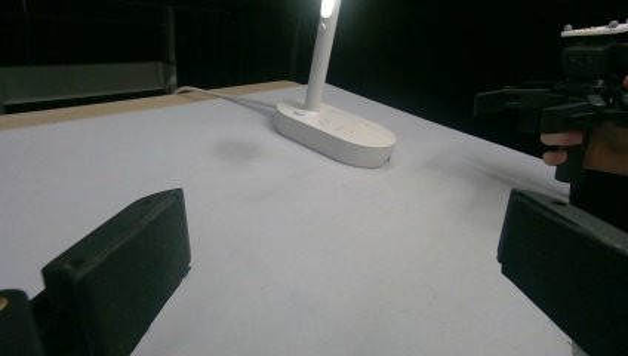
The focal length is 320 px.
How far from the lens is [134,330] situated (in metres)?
0.065

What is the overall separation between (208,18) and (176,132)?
5.741 feet

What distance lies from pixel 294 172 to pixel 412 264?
15.9cm

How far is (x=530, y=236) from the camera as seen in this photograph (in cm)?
7.2

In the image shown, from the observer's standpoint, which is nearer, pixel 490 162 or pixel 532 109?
pixel 532 109

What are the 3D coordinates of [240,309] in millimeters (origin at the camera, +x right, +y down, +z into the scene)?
(-46, 81, 199)

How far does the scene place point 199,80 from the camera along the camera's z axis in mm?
2015

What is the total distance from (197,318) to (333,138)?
259 millimetres

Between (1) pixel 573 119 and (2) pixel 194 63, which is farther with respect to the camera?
(2) pixel 194 63

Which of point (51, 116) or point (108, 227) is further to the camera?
point (51, 116)

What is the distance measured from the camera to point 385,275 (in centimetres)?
24.7

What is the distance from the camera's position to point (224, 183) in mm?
315

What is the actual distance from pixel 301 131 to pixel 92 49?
63.19 inches

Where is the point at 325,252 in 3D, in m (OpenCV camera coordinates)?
(0.009, 0.059, 0.256)

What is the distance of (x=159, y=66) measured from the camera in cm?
177.3

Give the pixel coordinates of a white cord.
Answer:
(224,97)

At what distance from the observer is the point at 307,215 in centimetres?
29.3

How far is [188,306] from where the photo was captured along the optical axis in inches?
7.68
